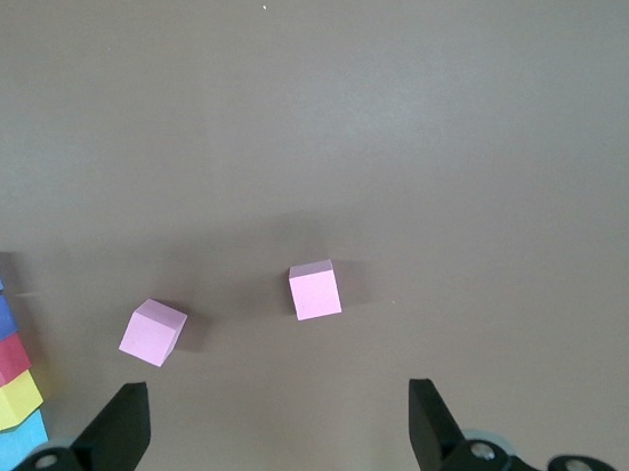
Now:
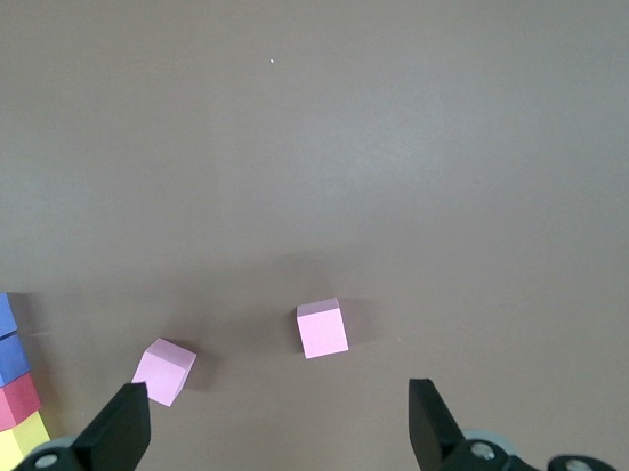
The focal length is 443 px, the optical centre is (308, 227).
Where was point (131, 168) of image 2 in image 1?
[116, 122]
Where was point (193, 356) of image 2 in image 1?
[184, 317]
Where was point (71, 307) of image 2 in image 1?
[57, 267]
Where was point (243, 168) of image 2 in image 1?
[234, 123]
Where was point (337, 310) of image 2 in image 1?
[330, 272]
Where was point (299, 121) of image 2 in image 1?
[293, 73]
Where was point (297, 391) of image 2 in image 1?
[289, 353]
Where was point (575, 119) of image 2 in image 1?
[585, 75]
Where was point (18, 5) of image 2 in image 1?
out of view
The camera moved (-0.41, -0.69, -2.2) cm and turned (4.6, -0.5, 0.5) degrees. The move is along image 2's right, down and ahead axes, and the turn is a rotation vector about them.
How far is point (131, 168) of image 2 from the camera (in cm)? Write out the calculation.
Same point in image 1: (116, 122)
Lens distortion: small
With the camera's turn undone = (116, 122) rotated by (-4.6, 0.5, -0.5) degrees = (123, 161)
Parallax in x = 123 − 131 = -8 px, too small to triangulate
Estimated depth ≈ 65.1 cm
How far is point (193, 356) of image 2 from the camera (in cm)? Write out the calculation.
Same point in image 1: (184, 317)
Lens distortion: small
With the camera's turn undone = (184, 317) rotated by (-4.6, 0.5, -0.5) degrees = (187, 356)
Parallax in x = 187 − 193 = -6 px, too small to triangulate
Estimated depth ≈ 65.7 cm
